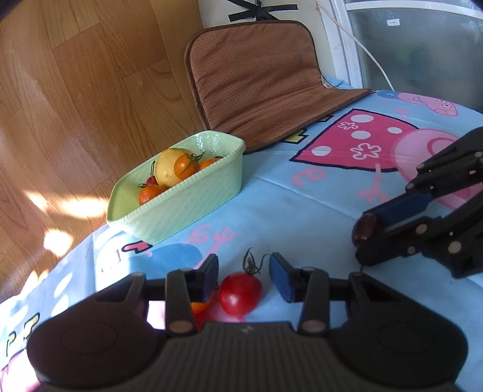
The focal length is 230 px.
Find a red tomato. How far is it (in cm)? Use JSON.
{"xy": [240, 292], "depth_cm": 13.1}
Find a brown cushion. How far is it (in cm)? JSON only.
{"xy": [257, 86], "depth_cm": 42.7}
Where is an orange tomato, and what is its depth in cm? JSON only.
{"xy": [148, 192], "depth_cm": 25.4}
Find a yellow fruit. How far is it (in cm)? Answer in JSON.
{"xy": [165, 175], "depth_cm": 27.1}
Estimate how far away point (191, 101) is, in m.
0.382
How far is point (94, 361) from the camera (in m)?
0.036
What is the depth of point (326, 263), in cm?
15.0
